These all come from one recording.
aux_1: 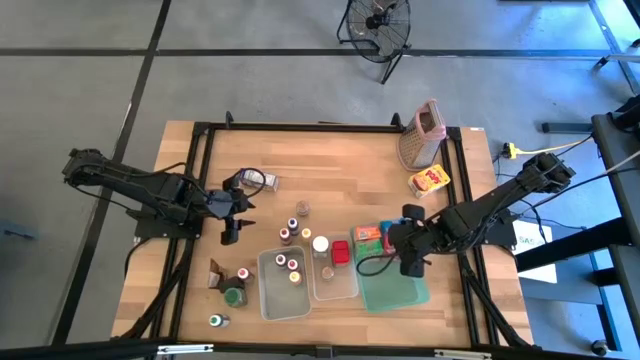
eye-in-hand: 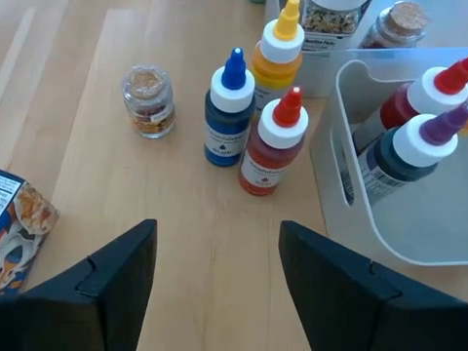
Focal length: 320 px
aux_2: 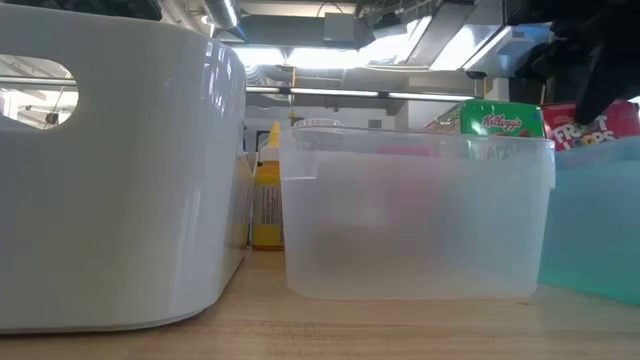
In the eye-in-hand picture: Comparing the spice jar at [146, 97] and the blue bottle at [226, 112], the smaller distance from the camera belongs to the blue bottle.
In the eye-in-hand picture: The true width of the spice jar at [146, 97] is 39 mm.
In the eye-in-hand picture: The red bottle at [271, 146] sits 193 mm from the camera.
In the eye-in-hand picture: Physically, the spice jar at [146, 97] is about 62 mm in length.
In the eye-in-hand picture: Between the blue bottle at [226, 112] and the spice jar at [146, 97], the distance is 71 mm.
